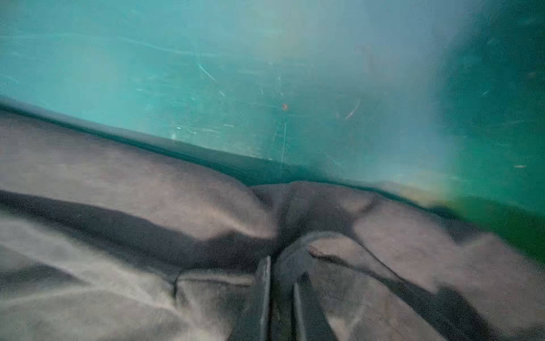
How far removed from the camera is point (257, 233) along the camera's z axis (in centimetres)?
12.1

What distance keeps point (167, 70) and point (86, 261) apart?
4.45 inches

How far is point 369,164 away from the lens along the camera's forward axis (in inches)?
4.82

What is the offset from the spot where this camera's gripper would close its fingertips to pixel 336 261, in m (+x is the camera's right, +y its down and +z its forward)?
(0.041, 0.005, 0.022)

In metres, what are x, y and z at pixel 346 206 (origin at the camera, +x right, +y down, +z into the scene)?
(0.047, 0.025, 0.121)

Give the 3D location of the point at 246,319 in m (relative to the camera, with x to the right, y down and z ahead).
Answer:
(-0.008, 0.047, 0.062)

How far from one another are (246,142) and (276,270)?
0.071m

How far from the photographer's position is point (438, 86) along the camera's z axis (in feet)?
0.373

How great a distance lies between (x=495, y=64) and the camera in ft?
0.363

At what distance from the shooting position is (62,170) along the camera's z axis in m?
0.118

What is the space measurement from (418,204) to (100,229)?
0.202 m

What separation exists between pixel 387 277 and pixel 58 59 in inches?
9.42

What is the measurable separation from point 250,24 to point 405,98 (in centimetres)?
10.1

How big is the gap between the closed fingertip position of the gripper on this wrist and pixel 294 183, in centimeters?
5.0

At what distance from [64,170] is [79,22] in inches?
3.25

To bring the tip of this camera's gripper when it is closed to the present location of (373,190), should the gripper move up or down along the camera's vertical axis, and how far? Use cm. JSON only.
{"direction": "up", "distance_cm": 3.4}

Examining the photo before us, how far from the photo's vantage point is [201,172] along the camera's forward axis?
0.402ft

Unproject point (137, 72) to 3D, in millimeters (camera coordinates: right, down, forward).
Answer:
(-81, -52, 115)

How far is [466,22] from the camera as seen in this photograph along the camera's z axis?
0.353ft

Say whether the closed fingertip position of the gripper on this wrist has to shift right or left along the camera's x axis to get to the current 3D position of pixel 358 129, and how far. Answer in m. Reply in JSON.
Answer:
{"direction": "right", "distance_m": 0.055}

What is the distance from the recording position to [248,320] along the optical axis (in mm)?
61

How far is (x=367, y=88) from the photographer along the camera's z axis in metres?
0.115
